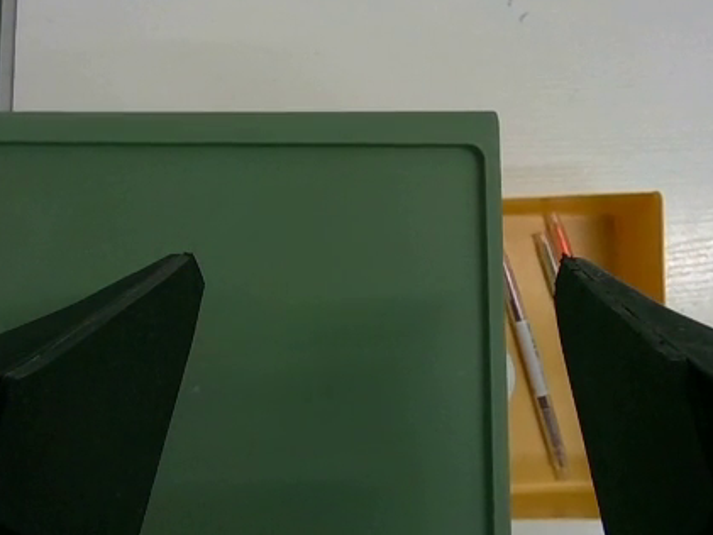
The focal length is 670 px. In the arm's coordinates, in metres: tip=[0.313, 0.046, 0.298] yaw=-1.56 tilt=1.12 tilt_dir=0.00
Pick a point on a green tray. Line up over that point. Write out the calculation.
Green tray: at (336, 457)
Where the gripper would land: (377, 299)
Offset right in the picture ≈ -0.014 m
Offset up in the picture ≈ -0.049 m
Picture right, in the arm's axes = (cos(yaw), sin(yaw)) = (cos(-1.56), sin(-1.56)) = (0.011, -1.000)
Picture up, in the arm's axes = (-sin(yaw), cos(yaw)) = (1.000, 0.011)
Move = offset right × picture right + offset up × picture up = -0.014 × (0.011, -1.000) + (-0.049) × (1.000, 0.011) = (-0.049, 0.013) m
New position = tip + move = (0.313, 0.046) + (-0.049, 0.013) = (0.264, 0.059) m
Length of the move = √((-0.049)² + 0.013²) = 0.051 m
Already lined up (within 0.02 m)? 0.051 ≥ 0.02, so no
